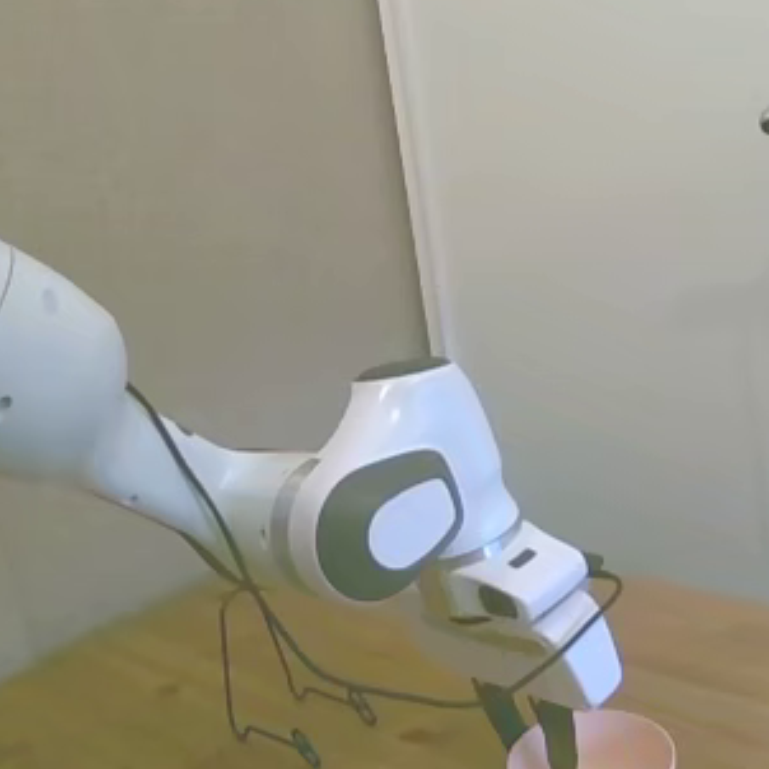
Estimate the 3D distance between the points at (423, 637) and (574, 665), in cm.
17.4
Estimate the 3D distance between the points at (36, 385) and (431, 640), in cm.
41.0
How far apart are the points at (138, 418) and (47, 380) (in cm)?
15.3
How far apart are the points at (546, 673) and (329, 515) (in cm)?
20.3
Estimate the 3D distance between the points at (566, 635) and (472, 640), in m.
0.11
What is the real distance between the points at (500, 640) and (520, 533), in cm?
8.2
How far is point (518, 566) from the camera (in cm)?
67.5
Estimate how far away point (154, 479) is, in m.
0.62
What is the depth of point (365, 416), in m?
0.64
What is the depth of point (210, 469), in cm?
66.0
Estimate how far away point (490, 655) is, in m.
0.73
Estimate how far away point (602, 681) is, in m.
0.67
